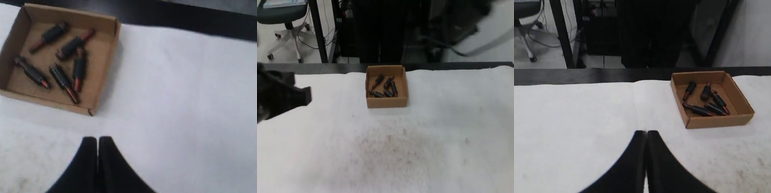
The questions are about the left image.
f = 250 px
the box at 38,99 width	17.5 centimeters
